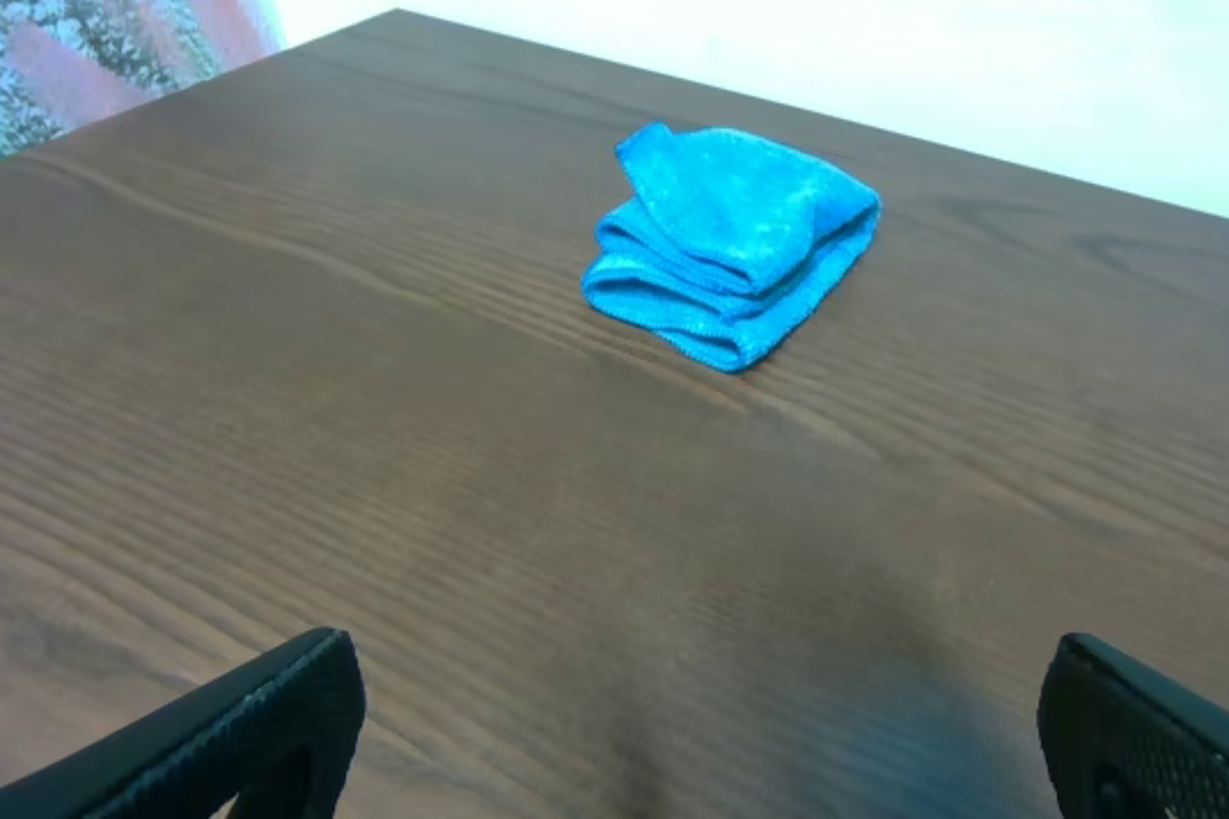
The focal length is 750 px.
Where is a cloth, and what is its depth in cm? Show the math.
Location: (739, 235)
Opposite edges: (634, 197), (824, 292)
Size in the image = sqrt((824 - 634)**2 + (292 - 197)**2) = 212 px
Physical size ~ 11.1 cm
Distance from the camera = focal length * physical size / size in the image = 750 * 11.1 / 212 = 39.3 cm
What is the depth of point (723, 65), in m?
0.602
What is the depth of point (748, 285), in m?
0.358
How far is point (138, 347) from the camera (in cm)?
33.0
